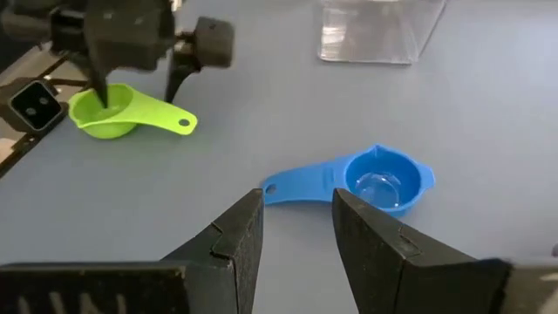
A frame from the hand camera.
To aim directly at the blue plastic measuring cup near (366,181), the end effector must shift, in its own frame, down.
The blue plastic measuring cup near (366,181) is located 15.5 centimeters from the end effector's fingertips.
